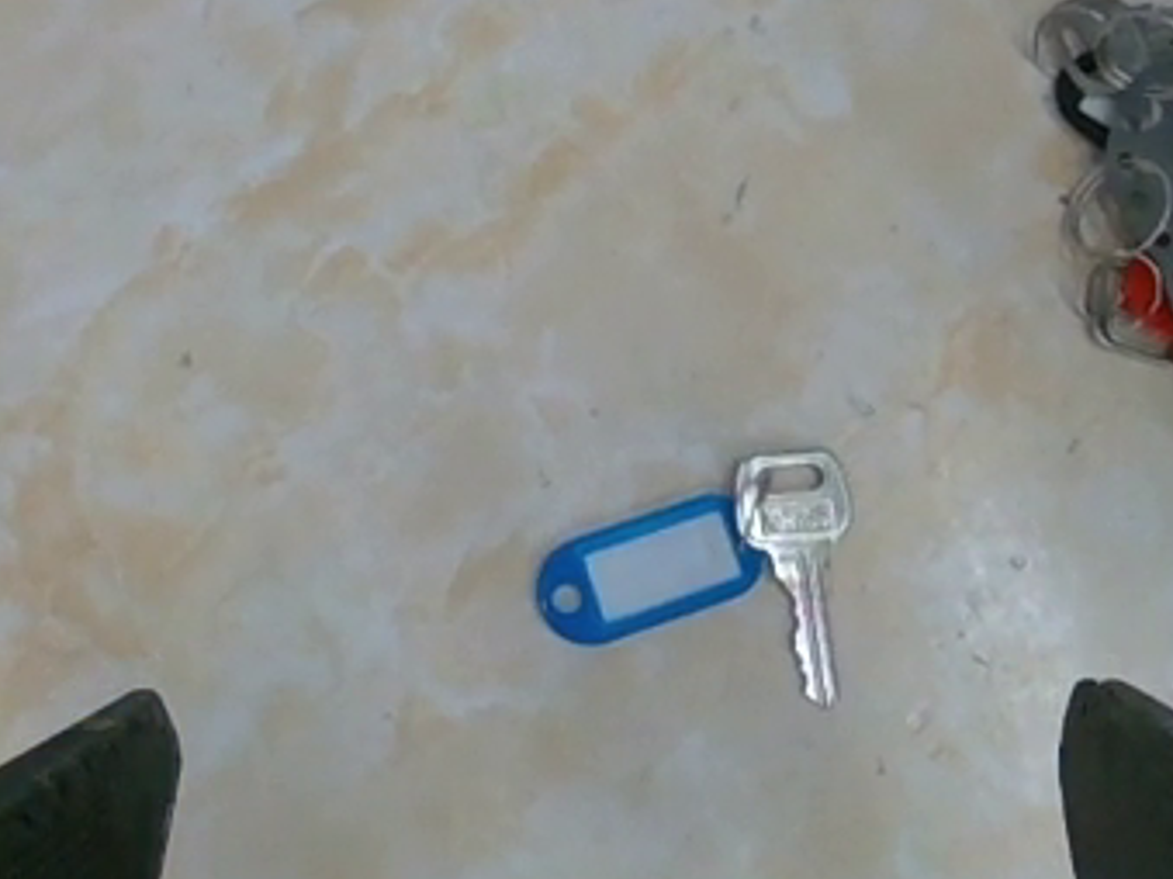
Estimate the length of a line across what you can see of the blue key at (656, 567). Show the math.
Actual size ≈ 4.3 cm
Edge pixels: (539, 609), (738, 539)
Size in the image = √((738 − 539)² + (609 − 539)²) = 211 px
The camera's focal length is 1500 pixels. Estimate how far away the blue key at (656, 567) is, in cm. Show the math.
Depth = focal length × actual size / size in the image = 1500 × 4.3 / 211 = 30.6 cm
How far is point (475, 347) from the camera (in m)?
0.311
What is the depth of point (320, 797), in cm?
29.5
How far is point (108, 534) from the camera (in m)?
0.299
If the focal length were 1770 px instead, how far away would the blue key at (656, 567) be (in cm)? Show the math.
Depth = focal length × actual size / size in the image = 1770 × 4.3 / 211 = 36.1 cm
